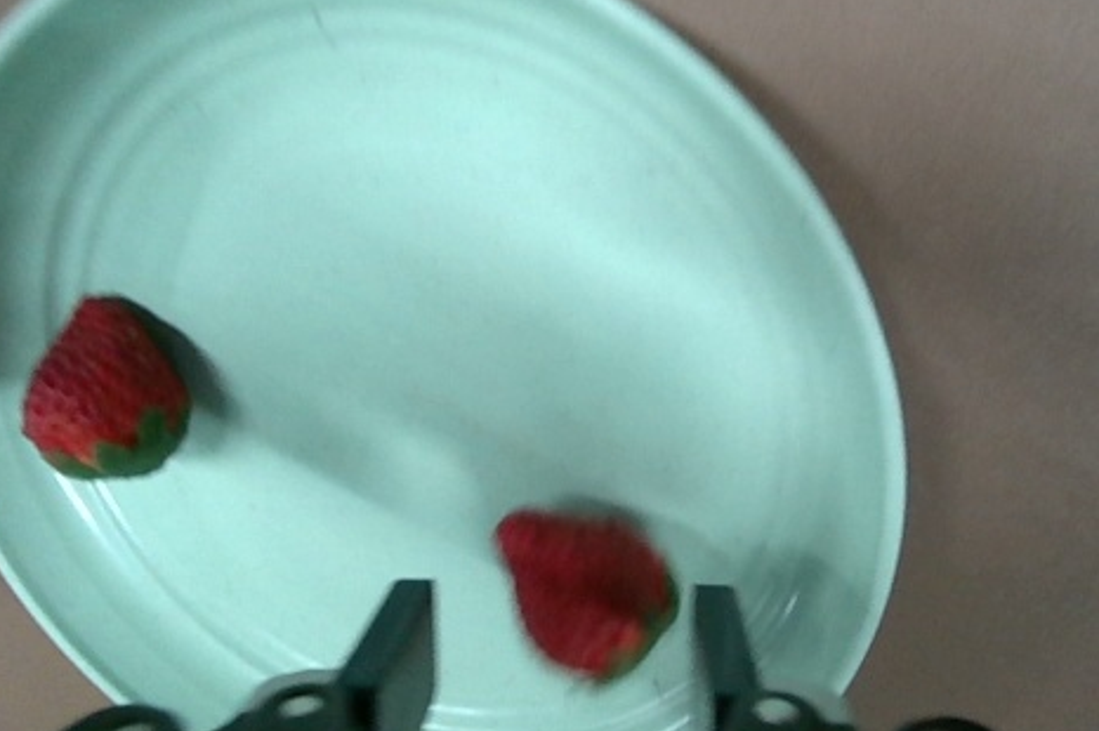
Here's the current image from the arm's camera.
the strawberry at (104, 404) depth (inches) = 7.2
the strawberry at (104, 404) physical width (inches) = 1.2
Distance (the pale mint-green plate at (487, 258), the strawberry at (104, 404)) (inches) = 3.3
